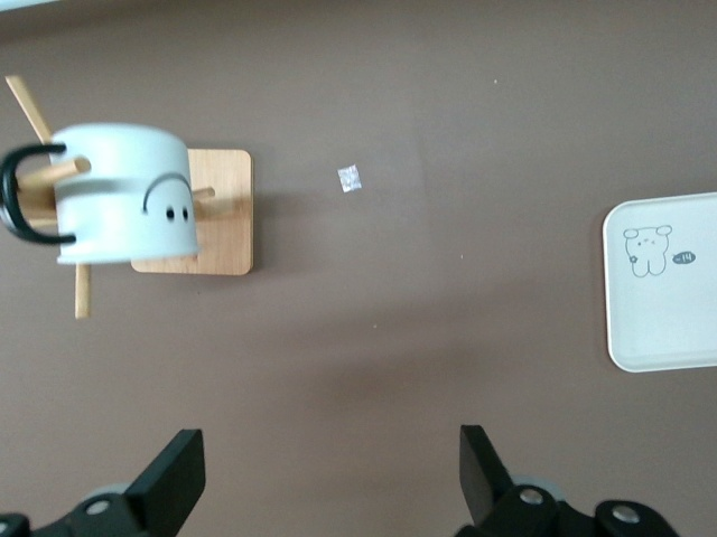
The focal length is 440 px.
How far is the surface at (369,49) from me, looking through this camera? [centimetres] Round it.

54

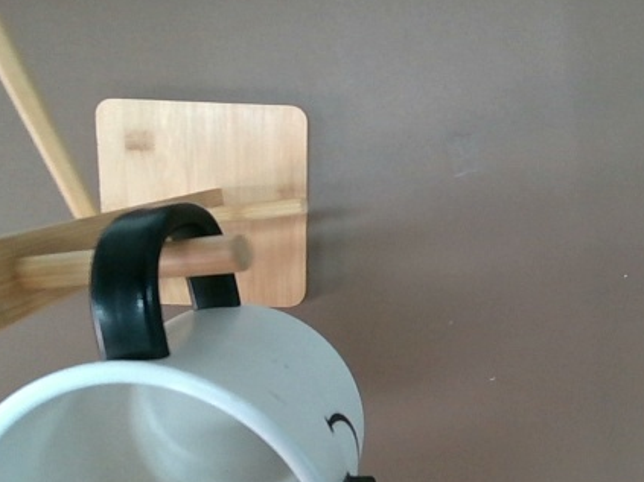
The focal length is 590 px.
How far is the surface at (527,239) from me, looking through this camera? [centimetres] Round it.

48

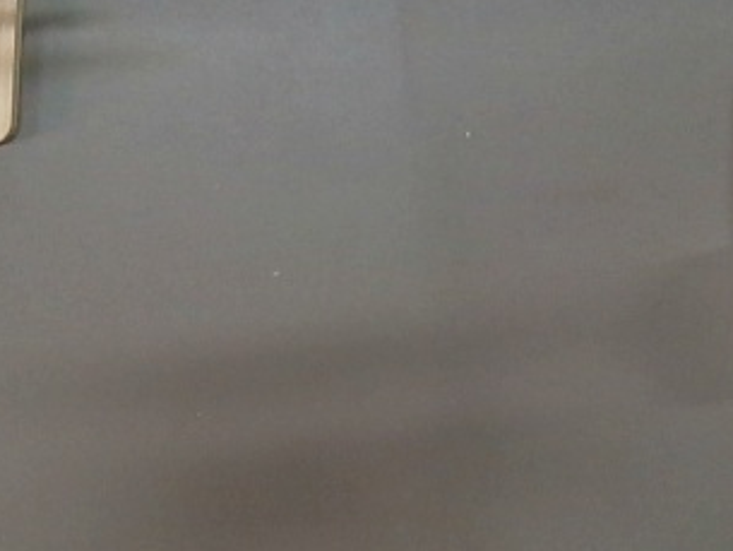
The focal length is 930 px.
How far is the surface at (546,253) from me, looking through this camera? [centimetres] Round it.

58

